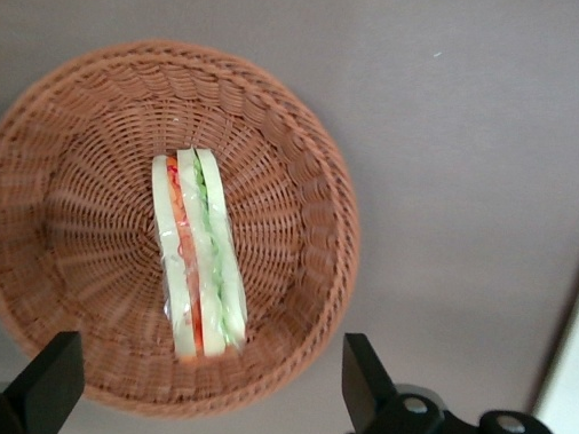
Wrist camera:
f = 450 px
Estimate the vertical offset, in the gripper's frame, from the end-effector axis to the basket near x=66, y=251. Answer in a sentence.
It's 30 mm down in the gripper's frame.

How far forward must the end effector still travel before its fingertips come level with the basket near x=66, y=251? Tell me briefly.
216 mm in the pointing direction.

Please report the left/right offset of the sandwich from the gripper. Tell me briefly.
Approximately 16 mm left.

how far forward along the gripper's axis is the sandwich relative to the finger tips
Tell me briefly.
About 123 mm along the axis.

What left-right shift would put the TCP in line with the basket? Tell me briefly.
Probably 143 mm left.

